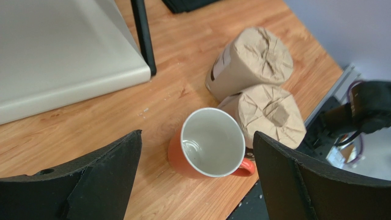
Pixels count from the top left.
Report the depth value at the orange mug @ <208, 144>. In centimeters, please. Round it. 30 centimeters
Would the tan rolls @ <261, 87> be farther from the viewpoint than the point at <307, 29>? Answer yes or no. no
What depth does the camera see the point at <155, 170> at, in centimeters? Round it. 29 centimeters
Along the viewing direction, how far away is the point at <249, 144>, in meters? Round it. 0.25 meters
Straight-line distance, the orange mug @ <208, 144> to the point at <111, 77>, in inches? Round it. 7 inches
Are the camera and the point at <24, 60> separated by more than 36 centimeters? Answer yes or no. no
